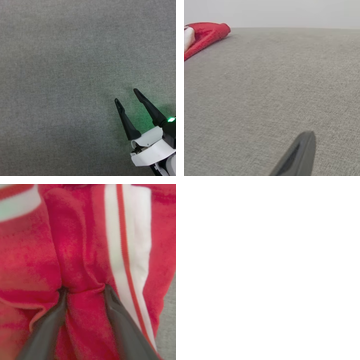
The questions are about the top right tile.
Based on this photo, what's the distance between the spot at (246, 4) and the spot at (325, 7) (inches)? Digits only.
8.6
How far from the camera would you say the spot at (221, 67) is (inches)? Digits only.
14.0
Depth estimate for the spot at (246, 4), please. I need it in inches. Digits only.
29.5
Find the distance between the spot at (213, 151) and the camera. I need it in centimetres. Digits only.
22.8
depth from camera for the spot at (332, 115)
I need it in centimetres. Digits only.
21.1
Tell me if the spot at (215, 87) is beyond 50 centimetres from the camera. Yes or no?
No
